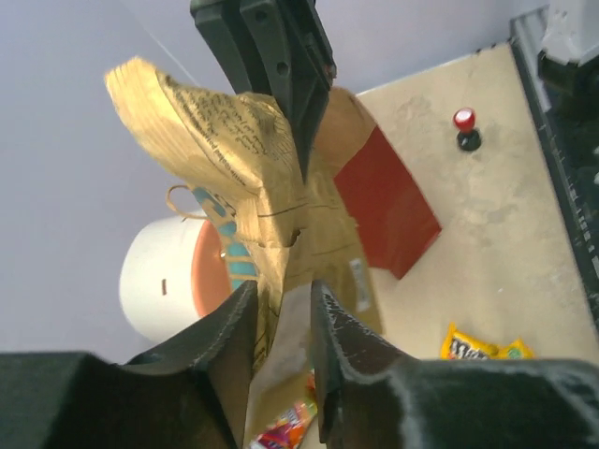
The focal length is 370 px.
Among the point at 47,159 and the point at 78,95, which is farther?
the point at 78,95

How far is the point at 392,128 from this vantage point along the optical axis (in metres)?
0.781

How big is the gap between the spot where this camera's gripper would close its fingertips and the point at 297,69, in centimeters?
15.9

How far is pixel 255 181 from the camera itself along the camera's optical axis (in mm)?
148

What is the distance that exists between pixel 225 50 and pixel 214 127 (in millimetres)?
118

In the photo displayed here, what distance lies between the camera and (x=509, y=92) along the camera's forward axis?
2.233 feet

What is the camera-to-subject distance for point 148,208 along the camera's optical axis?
2.537 ft

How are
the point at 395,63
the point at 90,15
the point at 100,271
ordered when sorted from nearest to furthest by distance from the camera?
the point at 100,271 < the point at 90,15 < the point at 395,63

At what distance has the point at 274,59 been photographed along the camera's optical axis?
0.228 m

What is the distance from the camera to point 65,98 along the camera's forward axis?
659 millimetres

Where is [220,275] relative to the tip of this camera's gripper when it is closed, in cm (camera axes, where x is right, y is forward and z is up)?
(-11.2, 37.4, -4.4)

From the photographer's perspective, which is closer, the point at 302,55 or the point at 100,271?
the point at 302,55

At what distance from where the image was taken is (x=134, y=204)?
2.445 ft

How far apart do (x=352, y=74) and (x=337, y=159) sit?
57.0 centimetres

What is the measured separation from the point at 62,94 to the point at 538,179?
0.834m

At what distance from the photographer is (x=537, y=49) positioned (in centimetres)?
69.2

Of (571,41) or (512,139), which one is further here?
(512,139)

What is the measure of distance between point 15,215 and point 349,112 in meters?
0.530

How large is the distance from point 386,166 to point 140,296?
39.8 centimetres

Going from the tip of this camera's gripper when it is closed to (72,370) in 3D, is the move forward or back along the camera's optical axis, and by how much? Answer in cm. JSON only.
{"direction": "back", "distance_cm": 11.6}

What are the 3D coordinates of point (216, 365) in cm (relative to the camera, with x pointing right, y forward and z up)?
(-1.7, 7.2, -2.7)

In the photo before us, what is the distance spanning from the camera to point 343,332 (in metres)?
0.090

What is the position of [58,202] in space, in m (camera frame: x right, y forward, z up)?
(-0.420, 0.615, 0.043)

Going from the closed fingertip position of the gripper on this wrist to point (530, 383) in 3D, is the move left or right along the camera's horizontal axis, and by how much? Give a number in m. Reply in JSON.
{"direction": "right", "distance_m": 0.028}

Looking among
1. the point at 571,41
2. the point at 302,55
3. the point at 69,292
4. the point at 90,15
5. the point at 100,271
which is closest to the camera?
the point at 302,55

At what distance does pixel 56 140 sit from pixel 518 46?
0.895 meters

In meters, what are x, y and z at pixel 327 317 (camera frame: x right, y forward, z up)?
(0.006, 0.102, -0.025)
